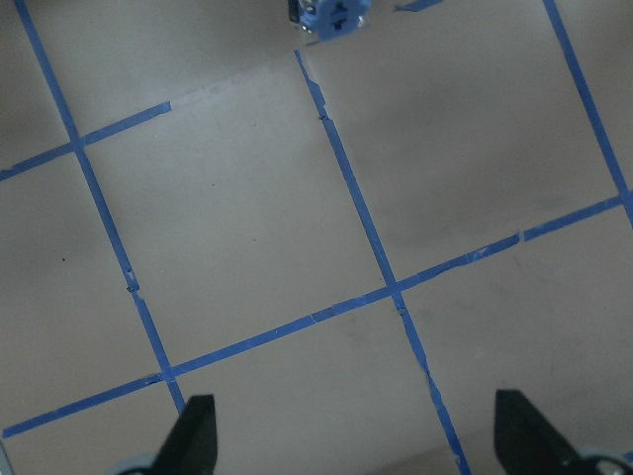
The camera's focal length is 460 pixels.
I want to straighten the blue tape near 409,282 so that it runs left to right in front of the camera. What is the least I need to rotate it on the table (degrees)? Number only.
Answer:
23
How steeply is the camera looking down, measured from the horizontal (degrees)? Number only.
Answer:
87
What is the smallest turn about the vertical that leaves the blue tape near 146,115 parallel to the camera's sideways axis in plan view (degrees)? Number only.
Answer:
22
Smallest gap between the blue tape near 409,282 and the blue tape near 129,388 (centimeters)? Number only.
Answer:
25.3
